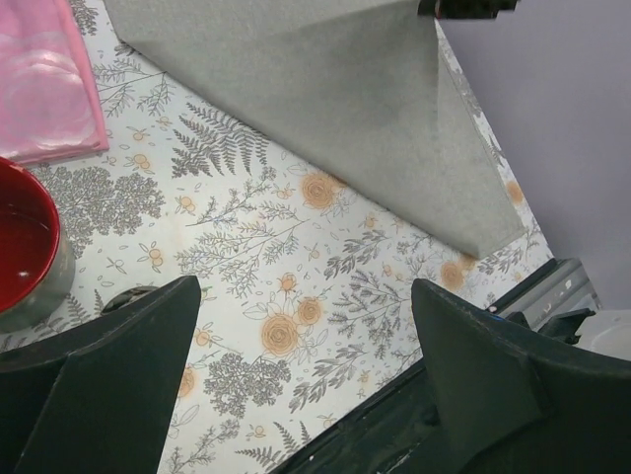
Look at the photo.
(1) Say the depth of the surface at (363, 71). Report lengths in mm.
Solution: approximately 540mm
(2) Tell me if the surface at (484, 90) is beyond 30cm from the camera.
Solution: yes
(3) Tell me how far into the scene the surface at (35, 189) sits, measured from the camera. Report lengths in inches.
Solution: approximately 9.5in
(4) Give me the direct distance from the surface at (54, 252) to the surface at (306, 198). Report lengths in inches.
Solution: approximately 10.7in
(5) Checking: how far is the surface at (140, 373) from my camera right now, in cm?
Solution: approximately 9.9cm
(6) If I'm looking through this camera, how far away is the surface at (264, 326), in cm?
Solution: approximately 39.2cm
